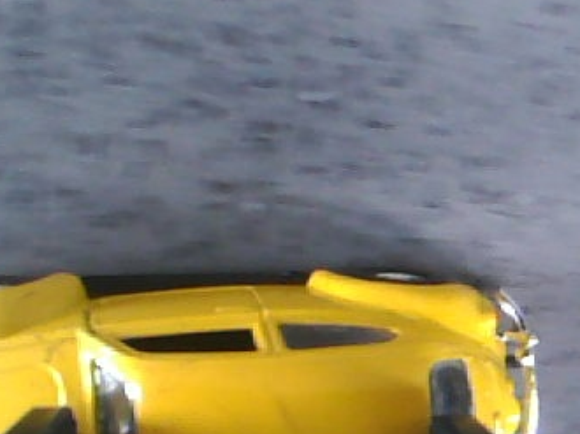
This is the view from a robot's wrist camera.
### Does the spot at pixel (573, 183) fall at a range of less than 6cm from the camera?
No

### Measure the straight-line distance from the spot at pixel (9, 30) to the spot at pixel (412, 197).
7cm

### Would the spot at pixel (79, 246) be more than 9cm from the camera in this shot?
Yes

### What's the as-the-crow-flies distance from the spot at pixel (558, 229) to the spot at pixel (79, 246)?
8cm

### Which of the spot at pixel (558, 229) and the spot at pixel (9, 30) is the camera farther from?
The spot at pixel (558, 229)

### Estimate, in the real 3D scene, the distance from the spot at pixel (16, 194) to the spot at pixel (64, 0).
3cm

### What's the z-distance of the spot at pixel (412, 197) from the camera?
15cm

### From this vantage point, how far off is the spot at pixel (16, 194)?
13cm

